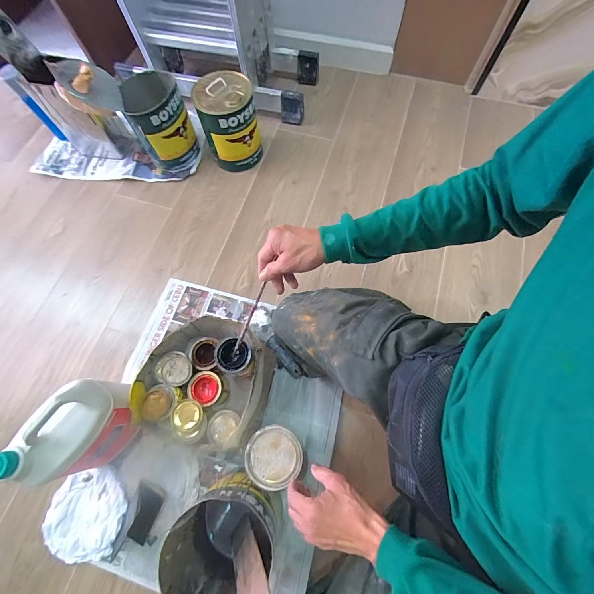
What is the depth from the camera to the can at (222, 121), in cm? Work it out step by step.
Edge pixels: (218, 71), (236, 172)
True size parallel to the image plane ≈ 30.4 cm
Apparent size = sqrt((236 - 218)^2 + (172 - 71)^2) = 103 px
Focal length ≈ 290 px
Depth = focal length * true size / apparent size = 290 * 30.4 / 103 = 85.6 cm
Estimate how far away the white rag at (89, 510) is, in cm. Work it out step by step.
Edge pixels: (89, 470), (89, 563)
True size parallel to the image plane ≈ 19.6 cm
Apparent size = 563 - 470 = 93 px
Depth = focal length * true size / apparent size = 290 * 19.6 / 93 = 61.1 cm
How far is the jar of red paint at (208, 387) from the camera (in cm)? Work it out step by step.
Edge pixels: (187, 390), (225, 390)
True size parallel to the image plane ≈ 8.6 cm
Apparent size = 225 - 187 = 38 px
Depth = focal length * true size / apparent size = 290 * 8.6 / 38 = 65.6 cm
